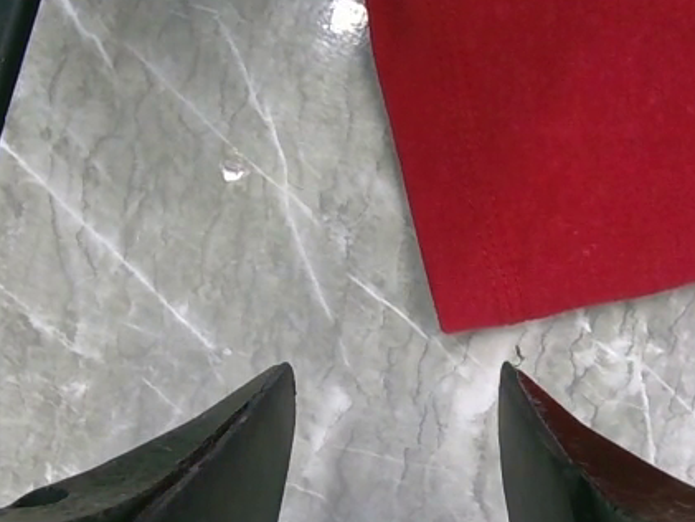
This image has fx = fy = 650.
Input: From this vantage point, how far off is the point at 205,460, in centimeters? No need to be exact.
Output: 9 centimeters
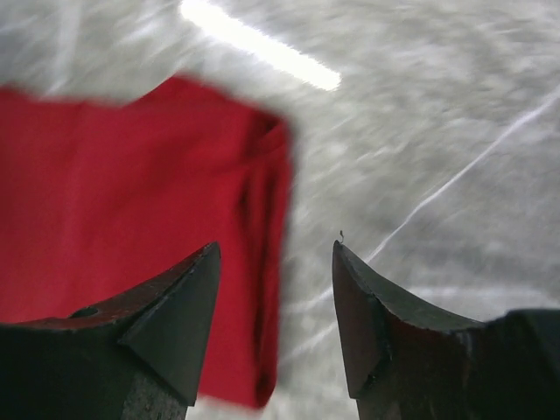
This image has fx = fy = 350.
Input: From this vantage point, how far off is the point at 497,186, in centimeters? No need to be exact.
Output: 18 centimeters
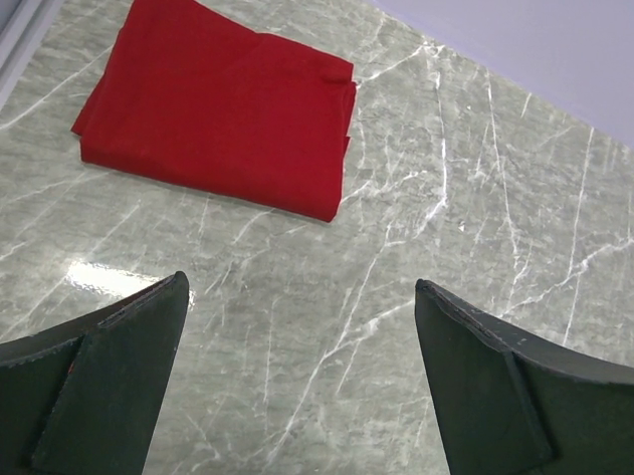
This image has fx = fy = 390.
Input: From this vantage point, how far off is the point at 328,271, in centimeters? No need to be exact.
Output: 42 centimeters
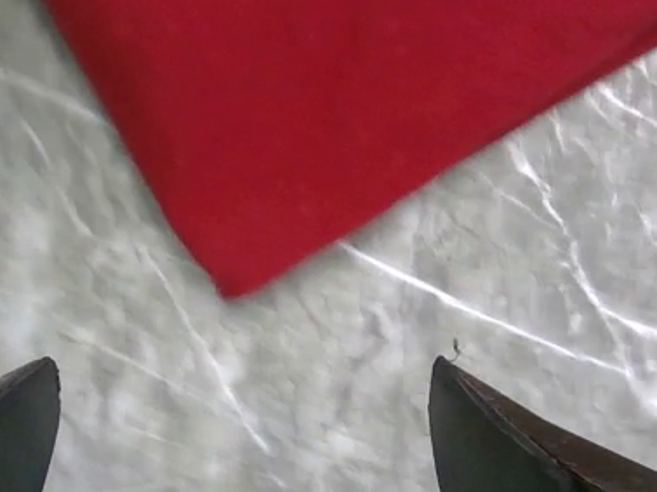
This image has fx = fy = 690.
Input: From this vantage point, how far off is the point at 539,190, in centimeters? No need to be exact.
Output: 28 centimeters
